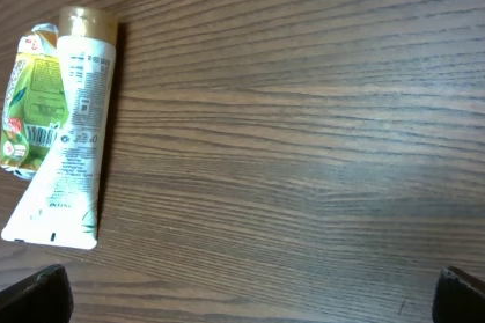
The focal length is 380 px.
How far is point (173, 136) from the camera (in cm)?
32.0
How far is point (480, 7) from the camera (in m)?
0.230
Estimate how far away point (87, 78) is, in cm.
30.6
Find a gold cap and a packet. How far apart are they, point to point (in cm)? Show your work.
Gold cap: pixel (87, 22), depth ≈ 30.7 cm
Packet: pixel (36, 109), depth ≈ 33.7 cm
Gap in the image plane ≈ 9.0 cm
Depth gap = 33.7 - 30.7 = 3.0 cm
Distance = sqrt(gap in the image plane^2 + depth gap^2) = sqrt(9.0^2 + 3.0^2) = 9.5 cm
